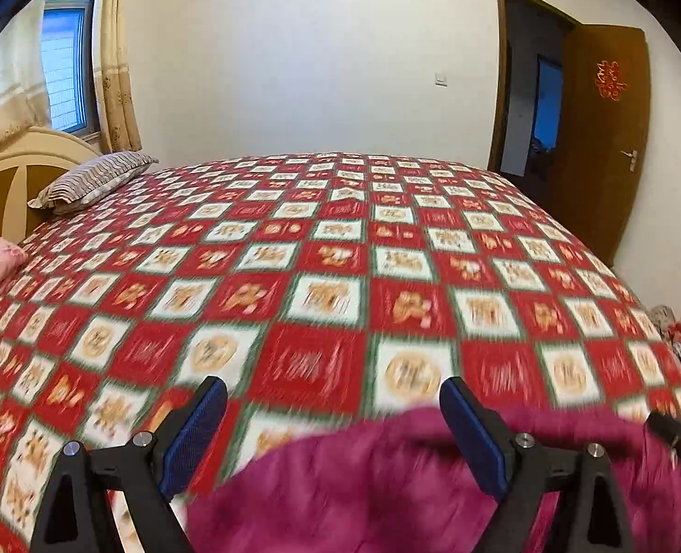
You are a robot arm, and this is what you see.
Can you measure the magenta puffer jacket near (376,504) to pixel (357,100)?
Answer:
196.6 centimeters.
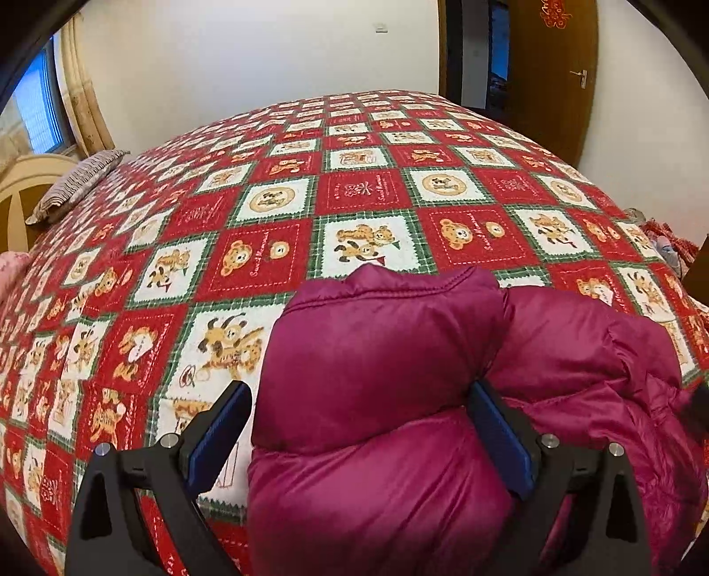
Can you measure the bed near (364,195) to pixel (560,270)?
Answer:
19.7 centimeters.
